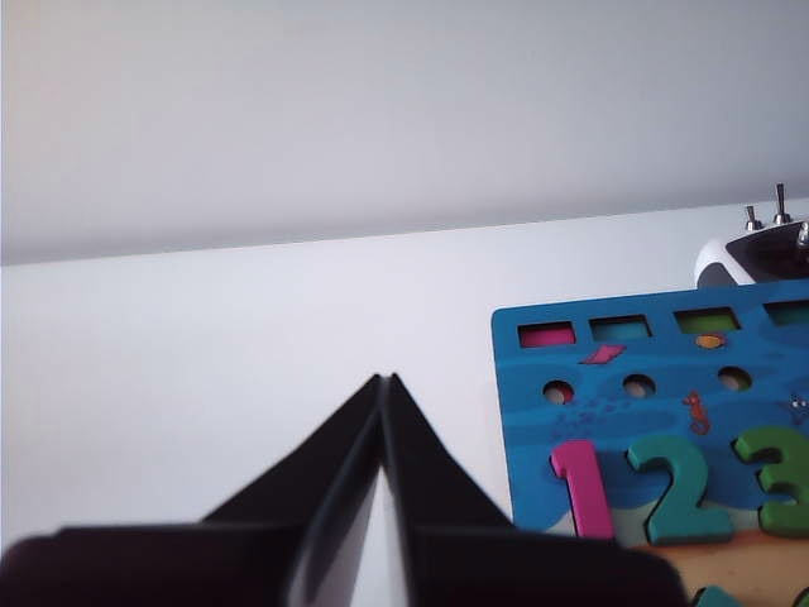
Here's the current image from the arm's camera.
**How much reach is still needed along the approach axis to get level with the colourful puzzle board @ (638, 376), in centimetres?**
9.7 cm.

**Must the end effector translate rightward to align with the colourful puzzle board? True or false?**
True.

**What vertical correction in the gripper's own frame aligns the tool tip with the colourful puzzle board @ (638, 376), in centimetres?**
Down 5.8 cm.

